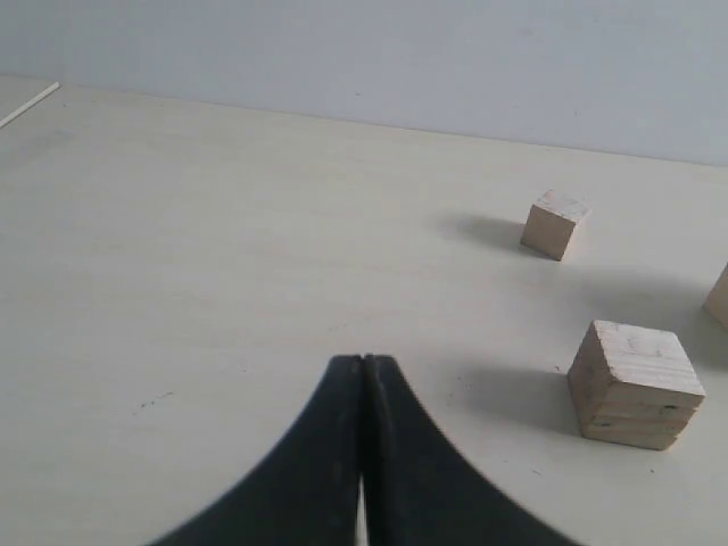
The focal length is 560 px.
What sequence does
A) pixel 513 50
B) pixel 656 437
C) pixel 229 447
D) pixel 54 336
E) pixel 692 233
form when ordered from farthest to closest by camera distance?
pixel 513 50 > pixel 692 233 > pixel 54 336 > pixel 656 437 > pixel 229 447

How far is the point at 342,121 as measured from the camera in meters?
0.68

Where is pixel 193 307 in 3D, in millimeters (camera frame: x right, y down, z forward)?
(-115, 41, 385)

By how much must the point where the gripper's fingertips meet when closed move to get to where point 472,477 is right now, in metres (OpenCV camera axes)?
(0.013, -0.002, -0.046)

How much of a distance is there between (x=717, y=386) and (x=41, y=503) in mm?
403

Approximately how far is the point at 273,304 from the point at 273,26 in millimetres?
358

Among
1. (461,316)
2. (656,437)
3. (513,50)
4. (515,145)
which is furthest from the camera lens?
(515,145)

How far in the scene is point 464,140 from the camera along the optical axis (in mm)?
662

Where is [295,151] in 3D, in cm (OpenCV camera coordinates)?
(-7.1, -10.2, 59.5)

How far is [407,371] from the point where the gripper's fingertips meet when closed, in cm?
24.5

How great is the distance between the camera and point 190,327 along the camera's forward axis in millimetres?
370

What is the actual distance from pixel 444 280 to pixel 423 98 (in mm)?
292

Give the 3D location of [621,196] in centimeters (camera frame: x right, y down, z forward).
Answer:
(27.0, -5.3, 58.6)

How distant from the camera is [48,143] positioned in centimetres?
55.3

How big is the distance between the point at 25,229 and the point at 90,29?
0.997ft

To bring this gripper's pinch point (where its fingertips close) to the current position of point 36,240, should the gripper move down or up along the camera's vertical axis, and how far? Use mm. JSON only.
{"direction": "up", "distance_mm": 37}

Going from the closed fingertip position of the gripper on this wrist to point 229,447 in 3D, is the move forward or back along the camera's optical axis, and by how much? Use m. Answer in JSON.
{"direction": "forward", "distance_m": 0.182}

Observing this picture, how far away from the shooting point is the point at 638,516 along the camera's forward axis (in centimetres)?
29.3

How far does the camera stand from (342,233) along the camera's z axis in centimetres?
47.7

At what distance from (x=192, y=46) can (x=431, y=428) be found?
2.093 feet

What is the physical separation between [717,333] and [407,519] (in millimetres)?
443

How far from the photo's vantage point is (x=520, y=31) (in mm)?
601

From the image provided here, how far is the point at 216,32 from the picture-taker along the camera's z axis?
0.62 meters

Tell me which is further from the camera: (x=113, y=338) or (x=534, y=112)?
(x=534, y=112)

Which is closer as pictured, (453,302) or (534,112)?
(453,302)

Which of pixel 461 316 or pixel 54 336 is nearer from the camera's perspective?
pixel 54 336

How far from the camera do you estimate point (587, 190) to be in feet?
1.94
